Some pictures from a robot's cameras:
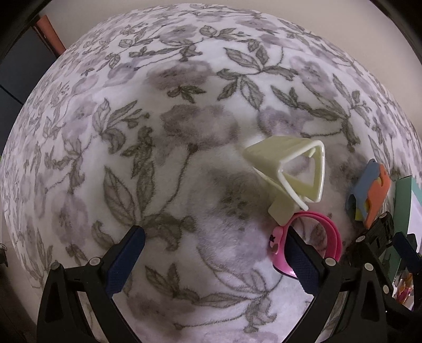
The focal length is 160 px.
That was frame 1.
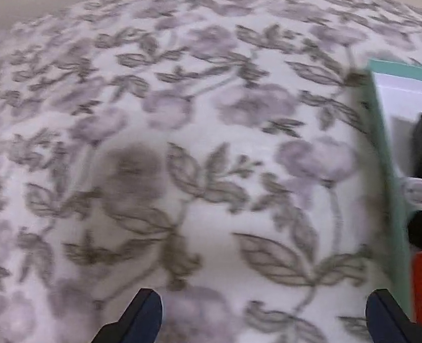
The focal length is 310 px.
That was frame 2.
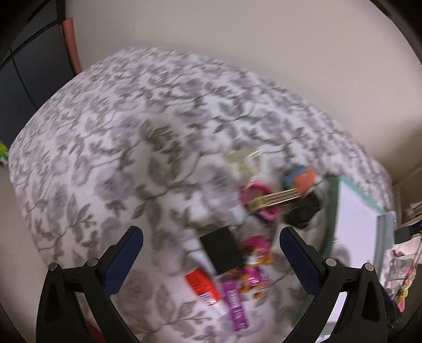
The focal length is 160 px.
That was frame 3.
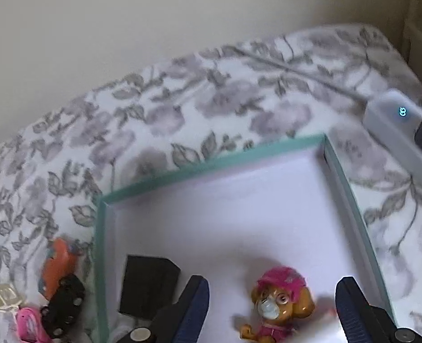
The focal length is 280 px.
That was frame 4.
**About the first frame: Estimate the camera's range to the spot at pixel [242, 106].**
5.2 inches

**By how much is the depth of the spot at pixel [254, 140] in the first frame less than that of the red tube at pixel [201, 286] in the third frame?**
1.4 inches

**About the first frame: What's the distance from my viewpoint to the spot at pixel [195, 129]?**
5.0 inches

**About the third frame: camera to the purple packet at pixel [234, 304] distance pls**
6.3 inches

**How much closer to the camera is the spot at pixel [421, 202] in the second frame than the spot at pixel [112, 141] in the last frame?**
6.9 inches

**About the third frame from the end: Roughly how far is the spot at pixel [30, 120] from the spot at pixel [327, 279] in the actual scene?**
14.3 inches

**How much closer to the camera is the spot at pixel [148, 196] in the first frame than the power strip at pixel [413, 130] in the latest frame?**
3.5 inches

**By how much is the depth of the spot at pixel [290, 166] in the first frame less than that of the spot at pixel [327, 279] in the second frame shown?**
2.6 inches

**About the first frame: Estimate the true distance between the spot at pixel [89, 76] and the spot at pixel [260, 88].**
9.8 inches

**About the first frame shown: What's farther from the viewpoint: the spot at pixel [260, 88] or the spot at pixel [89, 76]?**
the spot at pixel [89, 76]

